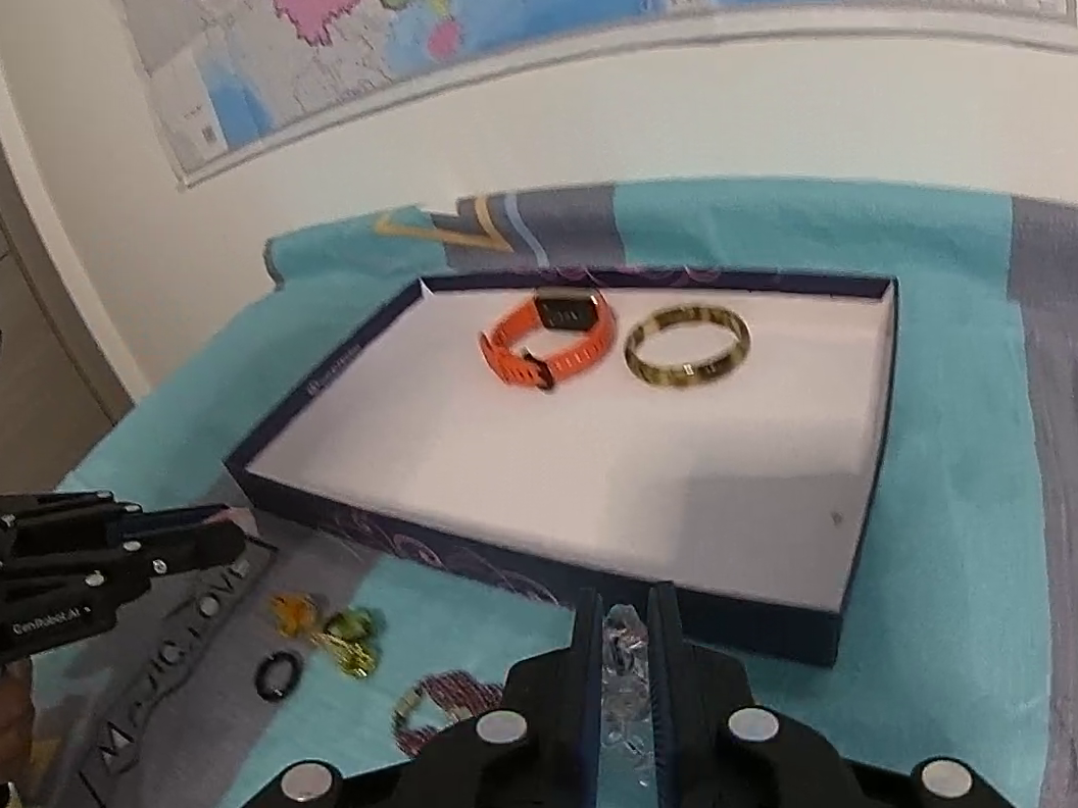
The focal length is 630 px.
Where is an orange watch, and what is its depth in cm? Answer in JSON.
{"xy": [551, 310], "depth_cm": 34.3}
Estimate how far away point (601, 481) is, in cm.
25.5
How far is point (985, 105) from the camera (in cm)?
26.8
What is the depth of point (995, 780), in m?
0.132
